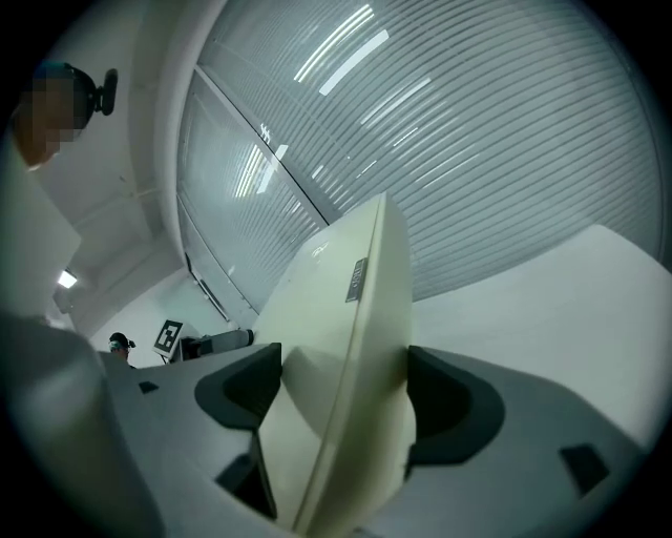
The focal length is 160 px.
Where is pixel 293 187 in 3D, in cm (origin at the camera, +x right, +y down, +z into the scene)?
(-13.7, -25.2, 45.6)

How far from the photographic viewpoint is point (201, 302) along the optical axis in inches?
93.82

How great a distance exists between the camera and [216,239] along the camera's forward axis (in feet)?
3.171

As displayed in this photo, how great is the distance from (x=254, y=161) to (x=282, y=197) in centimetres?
19.6

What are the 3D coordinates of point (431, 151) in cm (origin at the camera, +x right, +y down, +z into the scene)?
(20.2, -25.2, 26.8)

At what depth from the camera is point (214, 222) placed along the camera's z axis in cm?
87.3

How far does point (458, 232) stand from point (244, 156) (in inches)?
30.77

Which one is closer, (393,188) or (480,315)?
(480,315)

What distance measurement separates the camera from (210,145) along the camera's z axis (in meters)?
0.563

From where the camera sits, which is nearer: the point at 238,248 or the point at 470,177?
the point at 470,177

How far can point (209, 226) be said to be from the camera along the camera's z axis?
0.945 meters

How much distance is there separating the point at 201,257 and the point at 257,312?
3.144 feet

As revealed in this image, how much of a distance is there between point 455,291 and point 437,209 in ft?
0.717

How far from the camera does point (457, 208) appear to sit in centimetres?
29.9

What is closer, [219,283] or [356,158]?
[356,158]

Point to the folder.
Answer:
(347, 356)

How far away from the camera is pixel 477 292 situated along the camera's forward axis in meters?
0.305

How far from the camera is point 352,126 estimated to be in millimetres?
315
